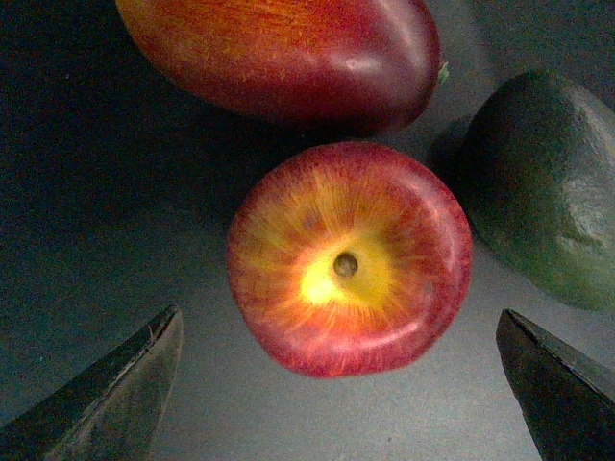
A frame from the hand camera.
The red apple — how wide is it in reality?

About 65 millimeters.

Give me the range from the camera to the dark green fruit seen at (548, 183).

About 117 millimeters.

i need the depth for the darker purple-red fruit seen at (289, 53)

About 100 millimeters.

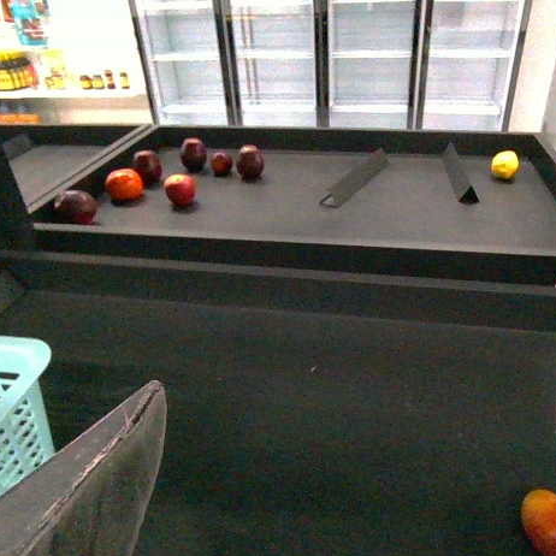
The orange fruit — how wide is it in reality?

About 90 millimeters.

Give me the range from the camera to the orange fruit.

About 1202 millimeters.

